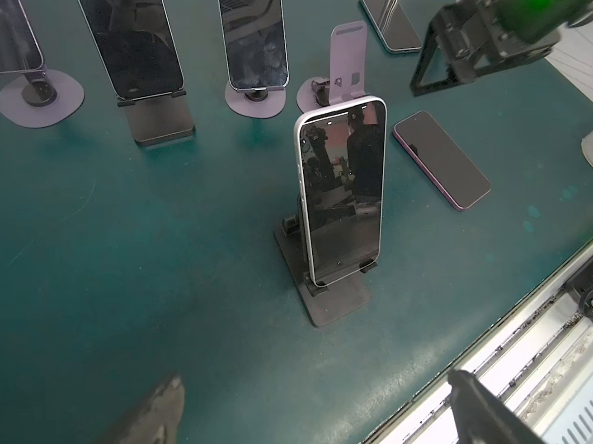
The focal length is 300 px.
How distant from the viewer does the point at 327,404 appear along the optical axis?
0.930 ft

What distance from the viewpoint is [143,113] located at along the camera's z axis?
383mm

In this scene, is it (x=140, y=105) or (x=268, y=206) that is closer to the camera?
(x=268, y=206)

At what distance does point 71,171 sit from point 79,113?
0.08 meters

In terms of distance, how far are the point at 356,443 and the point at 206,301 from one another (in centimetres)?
18.6

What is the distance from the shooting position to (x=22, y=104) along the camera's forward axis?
372 millimetres

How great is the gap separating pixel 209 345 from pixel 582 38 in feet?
2.65

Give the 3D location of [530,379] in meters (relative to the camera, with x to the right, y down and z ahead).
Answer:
(0.251, 0.158, 0.314)

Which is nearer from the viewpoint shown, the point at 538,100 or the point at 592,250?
the point at 592,250

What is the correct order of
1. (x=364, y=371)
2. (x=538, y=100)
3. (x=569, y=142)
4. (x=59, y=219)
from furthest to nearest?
(x=538, y=100)
(x=569, y=142)
(x=59, y=219)
(x=364, y=371)

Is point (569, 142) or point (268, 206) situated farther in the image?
point (569, 142)

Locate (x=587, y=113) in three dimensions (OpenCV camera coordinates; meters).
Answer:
(0.521, -0.182, 0.511)

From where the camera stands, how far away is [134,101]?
13.23 inches

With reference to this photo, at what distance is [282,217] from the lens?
0.36 m

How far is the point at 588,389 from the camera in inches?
12.35

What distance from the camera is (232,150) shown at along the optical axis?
386 millimetres

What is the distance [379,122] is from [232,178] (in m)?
0.21

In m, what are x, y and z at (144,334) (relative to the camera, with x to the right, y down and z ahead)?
(-0.139, 0.096, 0.291)

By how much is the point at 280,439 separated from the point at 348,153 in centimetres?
23.5

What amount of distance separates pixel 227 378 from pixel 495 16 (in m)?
0.39

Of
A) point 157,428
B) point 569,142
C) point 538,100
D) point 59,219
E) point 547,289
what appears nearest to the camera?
point 157,428

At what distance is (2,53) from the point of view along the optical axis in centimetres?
31.2

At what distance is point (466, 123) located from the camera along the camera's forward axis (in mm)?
462
